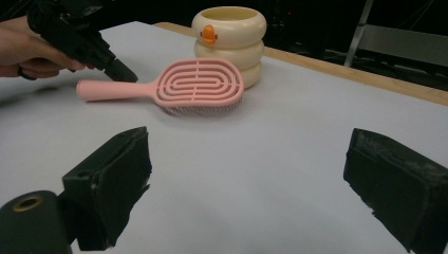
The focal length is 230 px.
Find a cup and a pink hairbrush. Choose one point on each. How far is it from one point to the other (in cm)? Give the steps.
Cup: at (227, 26), depth ≈ 28.2 cm
Pink hairbrush: at (198, 87), depth ≈ 28.8 cm
Difference in the image plane ≈ 8.2 cm
Depth difference = 28.8 − 28.2 = 0.6 cm
Straight-line distance = √(difference in the image plane² + depth difference²) = √(8.2² + 0.6²) = 8.2 cm
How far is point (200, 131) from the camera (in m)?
0.273
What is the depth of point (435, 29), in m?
1.387
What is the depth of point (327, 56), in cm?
176.9
